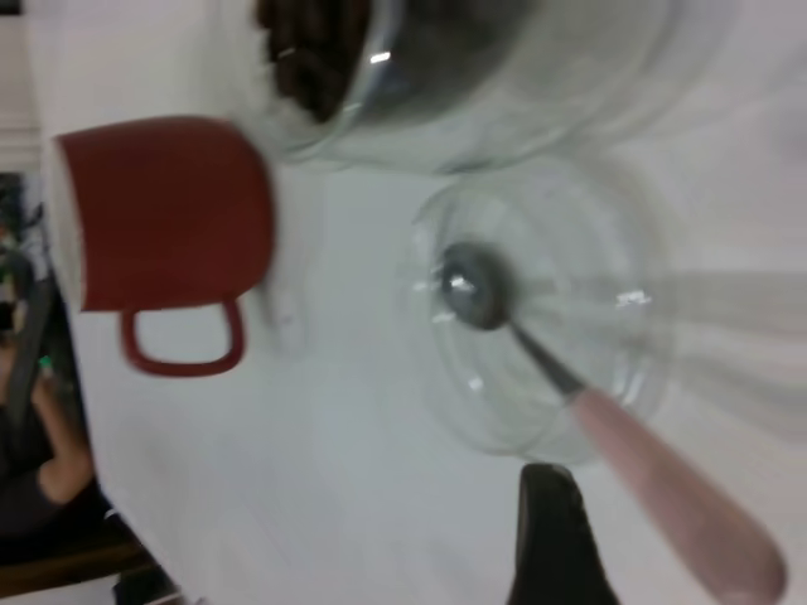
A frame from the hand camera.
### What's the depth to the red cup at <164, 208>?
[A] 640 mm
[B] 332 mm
B

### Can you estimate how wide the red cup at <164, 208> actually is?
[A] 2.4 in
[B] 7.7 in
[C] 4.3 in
C

